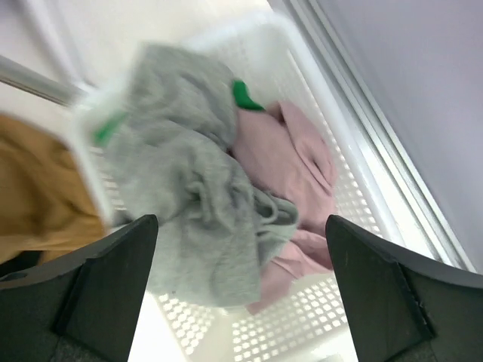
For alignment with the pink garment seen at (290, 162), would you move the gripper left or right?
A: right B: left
A: right
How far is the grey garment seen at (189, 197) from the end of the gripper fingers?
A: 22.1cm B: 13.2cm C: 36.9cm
B: 13.2cm
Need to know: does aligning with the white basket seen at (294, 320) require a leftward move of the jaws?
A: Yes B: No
B: No
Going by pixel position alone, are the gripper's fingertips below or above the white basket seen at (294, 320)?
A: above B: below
A: above
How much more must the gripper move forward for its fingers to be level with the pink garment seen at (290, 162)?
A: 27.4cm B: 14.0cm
B: 14.0cm
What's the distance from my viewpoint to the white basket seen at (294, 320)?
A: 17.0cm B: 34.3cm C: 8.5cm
B: 34.3cm
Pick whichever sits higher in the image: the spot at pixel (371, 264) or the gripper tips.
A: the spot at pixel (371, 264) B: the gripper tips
B: the gripper tips
